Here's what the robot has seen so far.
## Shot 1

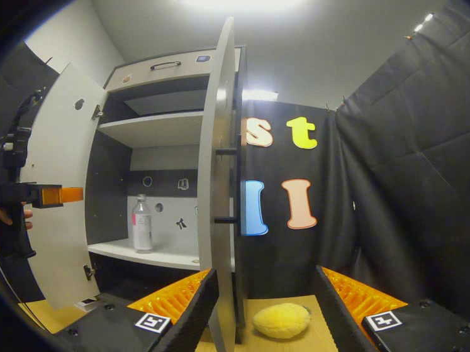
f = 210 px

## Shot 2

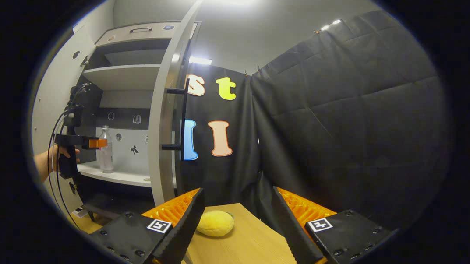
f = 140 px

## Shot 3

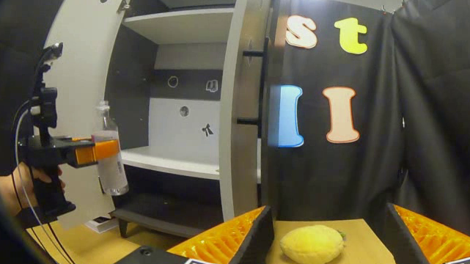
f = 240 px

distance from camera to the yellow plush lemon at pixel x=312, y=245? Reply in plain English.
Seen from the camera, the yellow plush lemon at pixel x=312, y=245 lies at a depth of 589 mm.
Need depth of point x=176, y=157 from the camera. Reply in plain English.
As far as I can tell, point x=176, y=157 is 805 mm from the camera.
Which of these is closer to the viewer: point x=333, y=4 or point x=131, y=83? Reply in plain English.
When point x=333, y=4 and point x=131, y=83 are compared by distance to the camera, the closer is point x=131, y=83.
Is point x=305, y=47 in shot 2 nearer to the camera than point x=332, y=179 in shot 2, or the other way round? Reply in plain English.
Of point x=332, y=179 in shot 2 and point x=305, y=47 in shot 2, the camera is closer to point x=332, y=179 in shot 2.
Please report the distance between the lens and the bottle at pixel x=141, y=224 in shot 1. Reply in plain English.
Measured from the camera, the bottle at pixel x=141, y=224 in shot 1 is 576 mm away.
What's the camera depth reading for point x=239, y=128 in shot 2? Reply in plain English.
From the lens, point x=239, y=128 in shot 2 is about 1136 mm away.
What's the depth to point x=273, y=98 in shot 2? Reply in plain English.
Looking through the camera, point x=273, y=98 in shot 2 is about 989 mm away.
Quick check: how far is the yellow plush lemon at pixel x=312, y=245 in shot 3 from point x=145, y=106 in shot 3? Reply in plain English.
The segment joining the yellow plush lemon at pixel x=312, y=245 in shot 3 and point x=145, y=106 in shot 3 has a length of 828 mm.
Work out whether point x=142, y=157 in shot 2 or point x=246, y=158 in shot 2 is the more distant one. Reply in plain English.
Of point x=142, y=157 in shot 2 and point x=246, y=158 in shot 2, the camera is farther from point x=246, y=158 in shot 2.
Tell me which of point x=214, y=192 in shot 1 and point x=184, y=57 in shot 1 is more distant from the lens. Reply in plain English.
Between point x=184, y=57 in shot 1 and point x=214, y=192 in shot 1, the one that lies farther from the camera is point x=184, y=57 in shot 1.
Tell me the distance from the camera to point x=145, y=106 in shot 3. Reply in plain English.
From the lens, point x=145, y=106 in shot 3 is about 931 mm away.
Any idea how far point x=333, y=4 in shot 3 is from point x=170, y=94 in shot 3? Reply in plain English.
Straight-line distance, point x=333, y=4 in shot 3 to point x=170, y=94 in shot 3: 989 mm.
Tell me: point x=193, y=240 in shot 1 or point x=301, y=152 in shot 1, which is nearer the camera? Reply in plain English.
When point x=193, y=240 in shot 1 and point x=301, y=152 in shot 1 are compared by distance to the camera, the closer is point x=193, y=240 in shot 1.
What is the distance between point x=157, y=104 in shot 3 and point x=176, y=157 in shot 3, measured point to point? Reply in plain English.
The segment joining point x=157, y=104 in shot 3 and point x=176, y=157 in shot 3 has a length of 290 mm.
